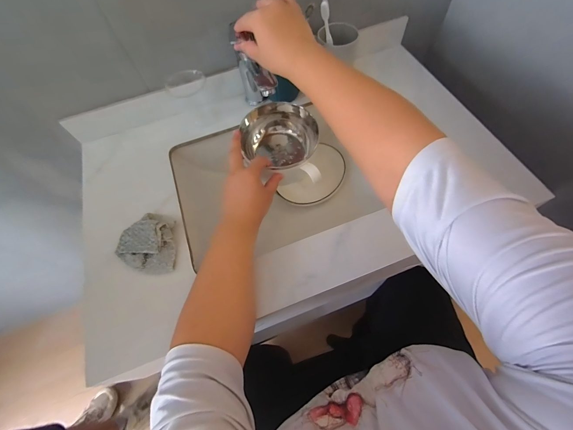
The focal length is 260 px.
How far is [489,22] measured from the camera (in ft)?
1.937

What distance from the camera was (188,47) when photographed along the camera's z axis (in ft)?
2.637

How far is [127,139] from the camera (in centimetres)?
57.5

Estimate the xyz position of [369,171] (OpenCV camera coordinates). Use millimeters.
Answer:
(107, -55, 337)

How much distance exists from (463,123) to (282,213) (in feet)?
1.403

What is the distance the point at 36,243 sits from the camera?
1.089 metres

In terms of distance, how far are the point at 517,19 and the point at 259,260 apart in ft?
2.363

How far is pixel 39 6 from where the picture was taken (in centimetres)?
42.0

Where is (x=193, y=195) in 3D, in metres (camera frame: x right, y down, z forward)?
(-0.215, -0.046, 0.609)

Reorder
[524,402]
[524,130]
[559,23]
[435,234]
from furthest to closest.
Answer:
[524,130]
[559,23]
[435,234]
[524,402]

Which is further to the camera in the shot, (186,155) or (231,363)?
(186,155)

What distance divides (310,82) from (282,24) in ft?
0.289

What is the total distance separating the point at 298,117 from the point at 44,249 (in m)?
1.252

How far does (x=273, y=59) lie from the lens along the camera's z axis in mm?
386

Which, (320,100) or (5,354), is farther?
(5,354)

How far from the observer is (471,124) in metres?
0.541

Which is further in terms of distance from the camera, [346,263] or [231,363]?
[346,263]

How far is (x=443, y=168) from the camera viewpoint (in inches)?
10.34

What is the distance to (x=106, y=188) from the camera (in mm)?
522

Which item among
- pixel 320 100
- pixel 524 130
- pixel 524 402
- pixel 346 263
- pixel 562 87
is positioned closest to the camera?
pixel 524 402

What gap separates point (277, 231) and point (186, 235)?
0.207 metres

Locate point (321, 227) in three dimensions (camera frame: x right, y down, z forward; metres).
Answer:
(0.081, 0.030, 0.602)

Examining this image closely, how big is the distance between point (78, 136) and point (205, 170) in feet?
0.888
